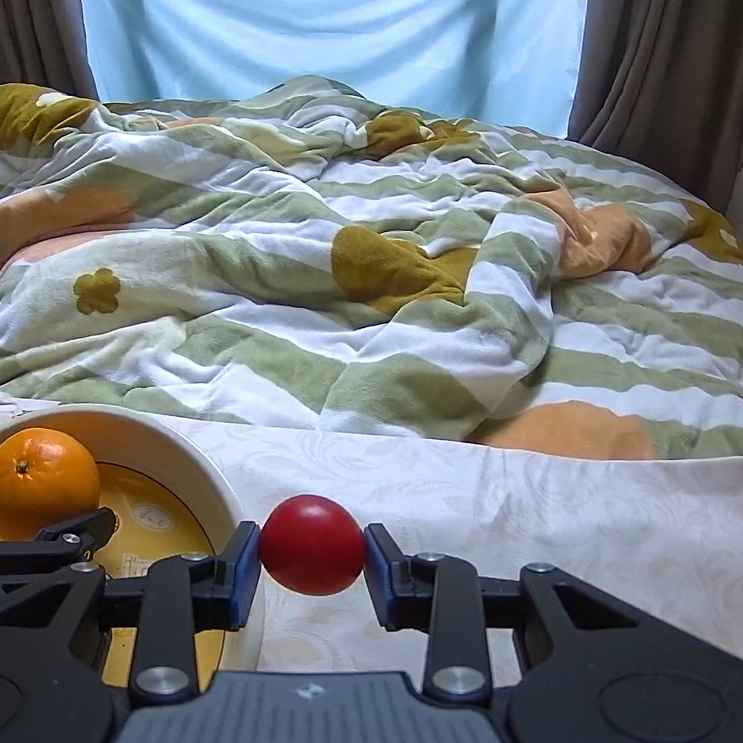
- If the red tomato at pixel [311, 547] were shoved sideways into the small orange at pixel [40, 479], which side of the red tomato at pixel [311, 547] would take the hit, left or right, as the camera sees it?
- Left
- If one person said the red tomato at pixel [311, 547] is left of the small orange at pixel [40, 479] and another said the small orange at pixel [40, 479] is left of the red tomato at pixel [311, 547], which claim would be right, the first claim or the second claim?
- The second claim
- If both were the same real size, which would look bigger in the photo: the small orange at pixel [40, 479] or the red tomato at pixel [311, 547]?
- The red tomato
